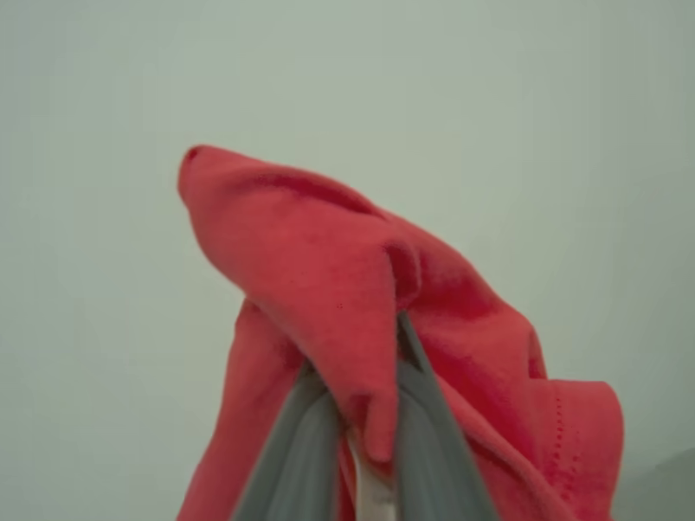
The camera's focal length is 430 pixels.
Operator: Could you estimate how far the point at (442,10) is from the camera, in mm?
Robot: 629 millimetres
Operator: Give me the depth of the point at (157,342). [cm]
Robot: 47.9 centimetres
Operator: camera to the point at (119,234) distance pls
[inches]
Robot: 18.1 inches
